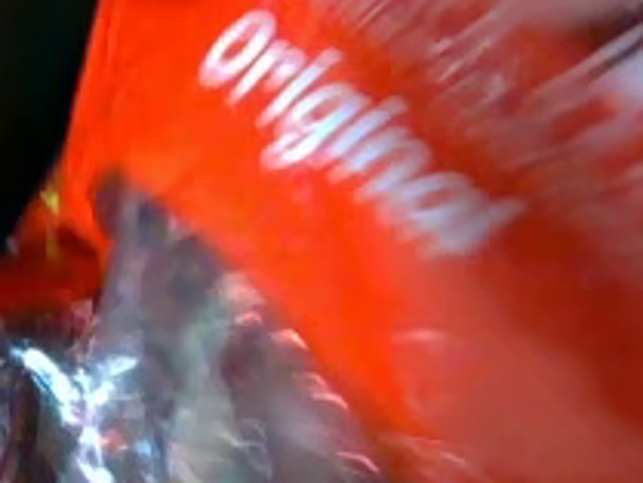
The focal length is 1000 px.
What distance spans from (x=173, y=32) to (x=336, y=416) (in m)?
0.04

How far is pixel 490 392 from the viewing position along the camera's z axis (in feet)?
0.31

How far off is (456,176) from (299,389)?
0.99 inches

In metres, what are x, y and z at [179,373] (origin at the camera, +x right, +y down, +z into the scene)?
(-0.015, 0.014, 0.105)

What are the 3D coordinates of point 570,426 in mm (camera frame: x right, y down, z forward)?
(21, 16, 93)

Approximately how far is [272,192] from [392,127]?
13 mm

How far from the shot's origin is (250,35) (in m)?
0.10

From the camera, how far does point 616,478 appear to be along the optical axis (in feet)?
0.30

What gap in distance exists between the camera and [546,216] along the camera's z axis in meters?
0.09

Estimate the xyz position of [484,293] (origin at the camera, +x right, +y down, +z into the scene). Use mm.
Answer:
(14, 5, 94)

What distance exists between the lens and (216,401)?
10.3 cm

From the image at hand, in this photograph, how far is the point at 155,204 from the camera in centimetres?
10.5

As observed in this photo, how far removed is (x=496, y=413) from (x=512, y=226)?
1.7cm

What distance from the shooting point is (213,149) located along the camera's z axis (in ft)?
0.33

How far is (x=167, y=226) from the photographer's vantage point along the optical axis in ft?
0.34

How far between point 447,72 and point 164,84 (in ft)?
0.10

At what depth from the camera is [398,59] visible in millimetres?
95
